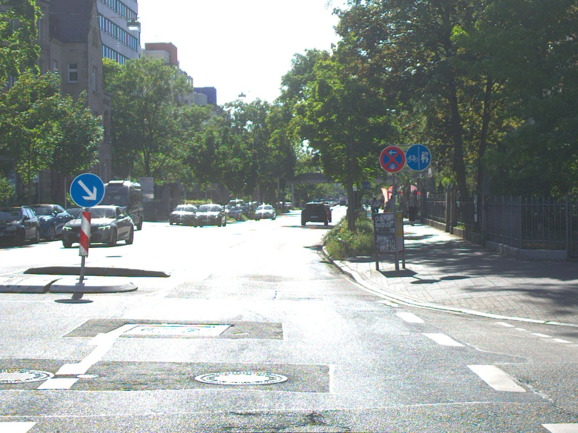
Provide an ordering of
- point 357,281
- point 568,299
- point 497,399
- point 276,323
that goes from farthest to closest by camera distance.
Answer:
1. point 357,281
2. point 568,299
3. point 276,323
4. point 497,399

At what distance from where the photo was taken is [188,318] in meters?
15.9

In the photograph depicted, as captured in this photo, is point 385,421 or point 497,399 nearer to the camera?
point 385,421

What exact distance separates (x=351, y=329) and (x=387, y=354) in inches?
108

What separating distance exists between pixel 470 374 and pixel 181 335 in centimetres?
417

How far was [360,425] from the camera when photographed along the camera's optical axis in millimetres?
8412

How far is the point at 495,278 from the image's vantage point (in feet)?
75.1

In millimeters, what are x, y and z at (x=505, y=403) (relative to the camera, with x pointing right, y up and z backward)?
(1632, -1401, -9305)

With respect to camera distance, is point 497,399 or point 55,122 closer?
point 497,399

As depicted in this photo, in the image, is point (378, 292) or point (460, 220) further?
point (460, 220)

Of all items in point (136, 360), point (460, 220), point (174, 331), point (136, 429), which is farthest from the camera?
point (460, 220)

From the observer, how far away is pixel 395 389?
391 inches

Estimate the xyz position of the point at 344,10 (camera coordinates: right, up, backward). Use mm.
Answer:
(1963, 7194, -43498)

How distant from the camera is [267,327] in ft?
49.2

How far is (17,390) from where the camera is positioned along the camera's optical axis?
987cm

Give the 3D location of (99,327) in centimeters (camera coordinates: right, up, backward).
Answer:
(-227, -131, -1480)

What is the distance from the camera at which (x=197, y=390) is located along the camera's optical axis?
32.4 feet

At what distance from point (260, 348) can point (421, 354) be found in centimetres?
171

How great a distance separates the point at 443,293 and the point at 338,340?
7415 millimetres

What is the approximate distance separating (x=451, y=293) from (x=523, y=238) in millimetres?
9511

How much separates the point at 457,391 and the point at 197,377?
2252mm

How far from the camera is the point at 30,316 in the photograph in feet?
52.3

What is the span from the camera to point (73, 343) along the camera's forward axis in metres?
12.9
